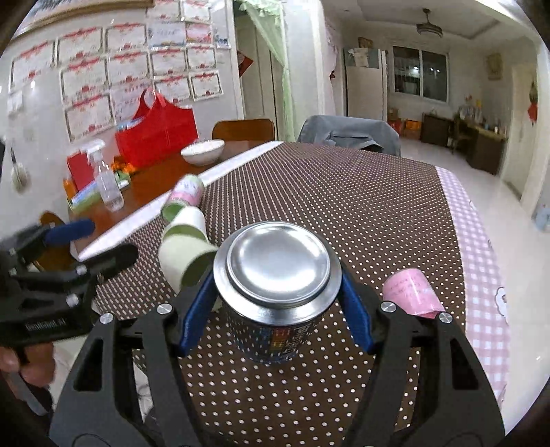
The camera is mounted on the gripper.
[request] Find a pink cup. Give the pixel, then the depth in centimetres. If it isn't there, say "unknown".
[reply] (412, 292), 16.8 centimetres
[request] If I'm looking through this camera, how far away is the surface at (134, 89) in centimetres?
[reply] about 80.0 centimetres
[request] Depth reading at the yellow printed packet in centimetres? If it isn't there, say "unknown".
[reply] unknown
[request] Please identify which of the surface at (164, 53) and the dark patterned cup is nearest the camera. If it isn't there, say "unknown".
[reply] the dark patterned cup
